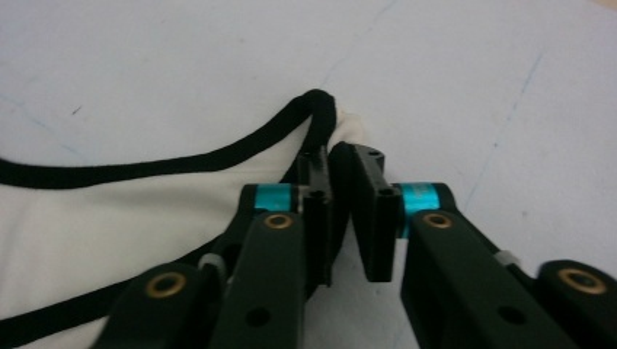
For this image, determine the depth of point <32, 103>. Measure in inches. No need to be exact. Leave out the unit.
5
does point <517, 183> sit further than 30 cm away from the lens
No
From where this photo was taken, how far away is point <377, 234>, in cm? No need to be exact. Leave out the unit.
8
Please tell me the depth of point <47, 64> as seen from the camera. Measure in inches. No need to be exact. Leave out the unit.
5
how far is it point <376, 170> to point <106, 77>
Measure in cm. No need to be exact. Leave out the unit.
12
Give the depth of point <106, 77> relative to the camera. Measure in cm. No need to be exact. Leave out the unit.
14
